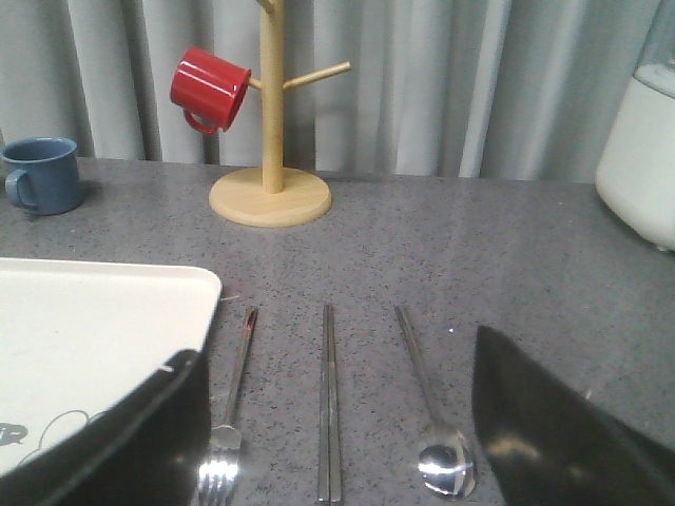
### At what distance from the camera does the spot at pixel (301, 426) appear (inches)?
Approximately 14.0 inches.

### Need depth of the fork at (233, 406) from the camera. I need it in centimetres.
Close to 36.5 centimetres.

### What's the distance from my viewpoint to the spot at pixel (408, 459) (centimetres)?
Somewhere near 33.8 centimetres.

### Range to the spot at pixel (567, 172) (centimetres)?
That's 75.0 centimetres.

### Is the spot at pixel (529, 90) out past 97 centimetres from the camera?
Nope

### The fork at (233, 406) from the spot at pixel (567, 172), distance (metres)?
My estimate is 0.598 metres.

